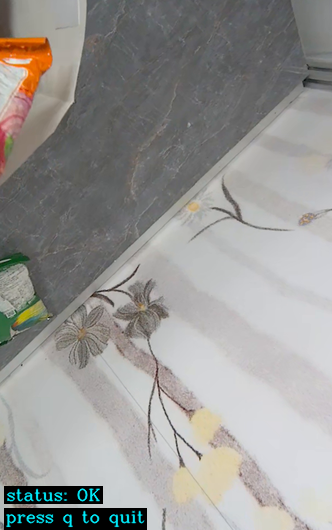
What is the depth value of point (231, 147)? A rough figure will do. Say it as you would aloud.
Sixty-three centimetres

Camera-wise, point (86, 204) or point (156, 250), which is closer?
Point (86, 204)

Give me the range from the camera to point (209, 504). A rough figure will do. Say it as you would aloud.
Forty-three centimetres

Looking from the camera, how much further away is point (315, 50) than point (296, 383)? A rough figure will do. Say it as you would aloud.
Nineteen centimetres

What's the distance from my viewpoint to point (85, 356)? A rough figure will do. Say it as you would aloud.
Sixty centimetres

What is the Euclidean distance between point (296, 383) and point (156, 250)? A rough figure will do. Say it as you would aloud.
Thirty centimetres

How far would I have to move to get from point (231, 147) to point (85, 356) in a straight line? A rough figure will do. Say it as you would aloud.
Forty-two centimetres

